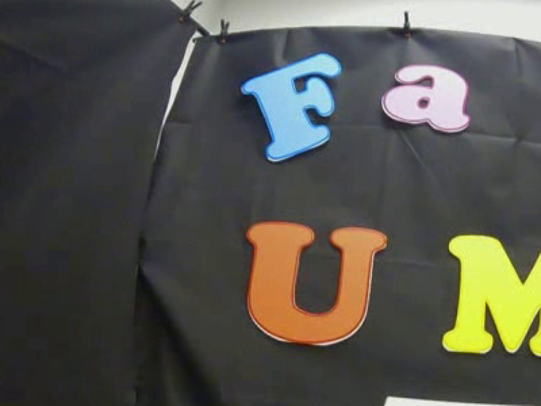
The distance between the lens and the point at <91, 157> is 95 centimeters.
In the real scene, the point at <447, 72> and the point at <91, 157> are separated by 91 centimeters, point to point.
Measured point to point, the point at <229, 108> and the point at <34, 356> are 83 centimeters apart.
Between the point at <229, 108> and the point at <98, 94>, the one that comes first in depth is the point at <98, 94>.
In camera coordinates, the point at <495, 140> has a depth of 96 centimeters.
